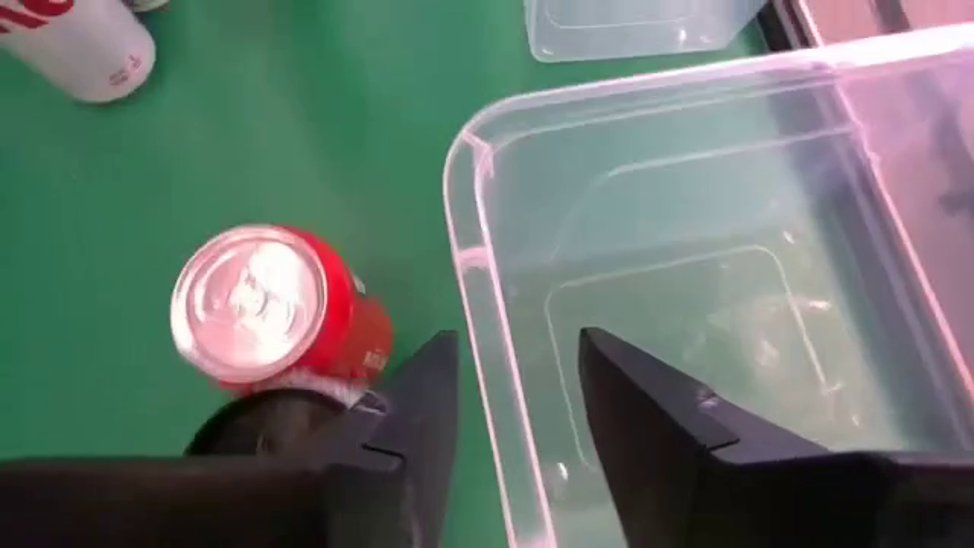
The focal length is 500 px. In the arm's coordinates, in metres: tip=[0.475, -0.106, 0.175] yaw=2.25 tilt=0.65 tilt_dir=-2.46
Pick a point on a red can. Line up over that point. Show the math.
Red can: pixel (279, 320)
Spot straight below the gripper: (523, 374)
Error right in the image: about -0.084 m
Error up in the image: about 0.020 m
Image right, in the arm's axes = (cos(yaw), sin(yaw)) = (cos(2.25), sin(2.25)) = (-0.628, 0.778)
Image up, in the arm's axes = (-sin(yaw), cos(yaw)) = (-0.778, -0.628)
Move = error right * image right + error up * image up = -0.084 * (-0.628, 0.778) + 0.020 * (-0.778, -0.628) = (0.037, -0.078) m
New position = tip + move = (0.475, -0.106) + (0.037, -0.078) = (0.512, -0.184) m
Length of the move = sqrt(0.037^2 + (-0.078)^2) = 0.086 m
Lined up already (within 0.02 m)? 0.086 >= 0.02, so no
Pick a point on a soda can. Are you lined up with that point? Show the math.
Soda can: pixel (79, 38)
Spot straight below the gripper: (523, 374)
Error right in the image: about -0.239 m
Error up in the image: about 0.191 m
Image right, in the arm's axes = (cos(yaw), sin(yaw)) = (cos(2.25), sin(2.25)) = (-0.628, 0.778)
Image up, in the arm's axes = (-sin(yaw), cos(yaw)) = (-0.778, -0.628)
Move = error right * image right + error up * image up = -0.239 * (-0.628, 0.778) + 0.191 * (-0.778, -0.628) = (0.001, -0.306) m
New position = tip + move = (0.475, -0.106) + (0.001, -0.306) = (0.476, -0.412) m
Length of the move = sqrt(0.001^2 + (-0.306)^2) = 0.306 m
Lined up (within 0.02 m)? 0.306 >= 0.02, so no
